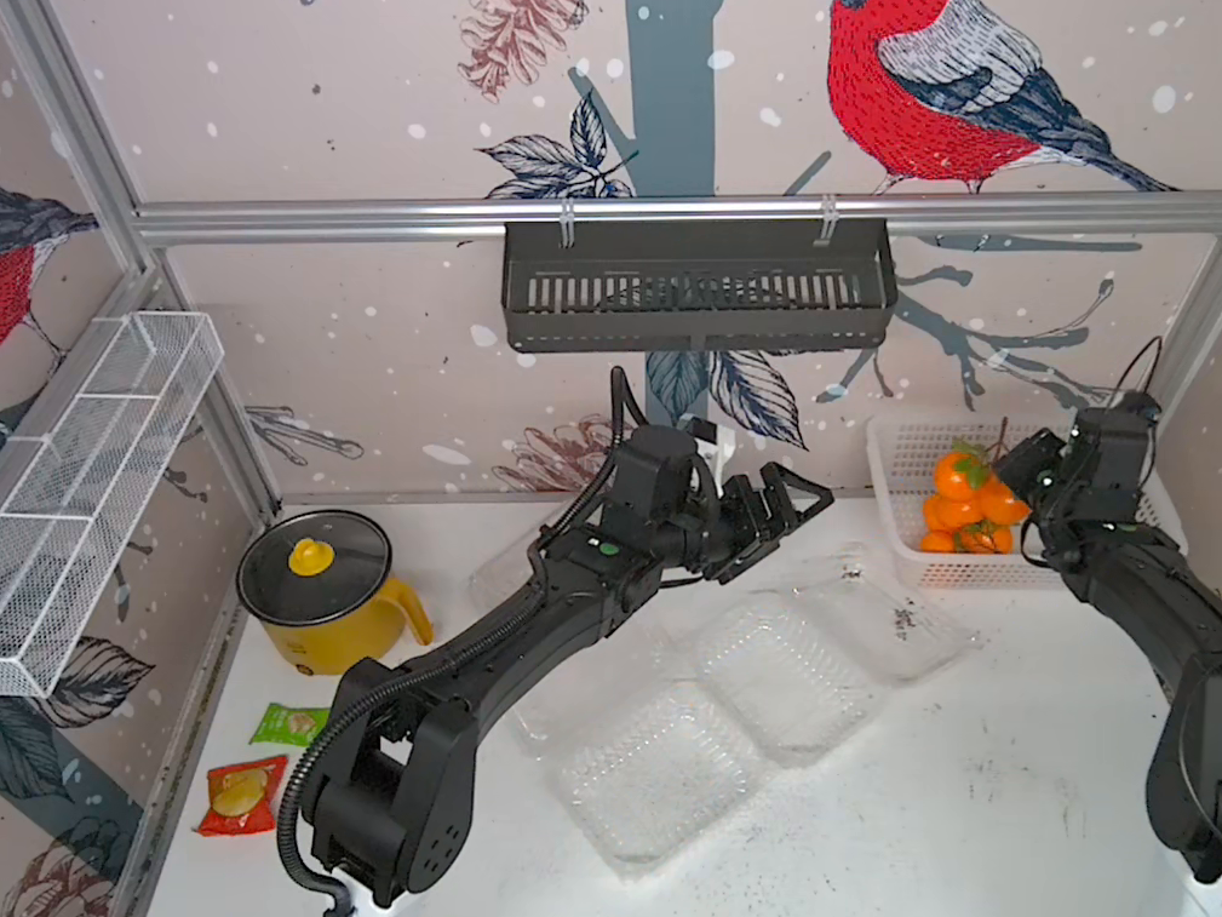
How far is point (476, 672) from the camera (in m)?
0.569
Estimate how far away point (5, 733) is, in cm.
78.4
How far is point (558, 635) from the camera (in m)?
0.632
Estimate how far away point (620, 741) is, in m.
0.968
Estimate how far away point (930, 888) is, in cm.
88.5
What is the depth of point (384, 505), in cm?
124.8
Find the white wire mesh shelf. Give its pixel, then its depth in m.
(0, 635), 0.701 m
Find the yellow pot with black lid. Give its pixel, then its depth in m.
(326, 596), 1.050 m
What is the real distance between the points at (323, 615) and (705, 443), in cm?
45.3
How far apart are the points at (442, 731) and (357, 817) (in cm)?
8.4
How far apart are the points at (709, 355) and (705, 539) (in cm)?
43.2
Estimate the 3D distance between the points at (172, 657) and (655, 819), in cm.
66.1
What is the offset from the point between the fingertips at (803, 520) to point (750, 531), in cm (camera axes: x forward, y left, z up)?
-8.7, 6.3, -1.5
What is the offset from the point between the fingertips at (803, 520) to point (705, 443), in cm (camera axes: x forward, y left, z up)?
-2.5, 9.8, 7.1
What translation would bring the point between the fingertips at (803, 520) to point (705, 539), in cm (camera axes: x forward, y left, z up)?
-8.8, 10.3, -2.2
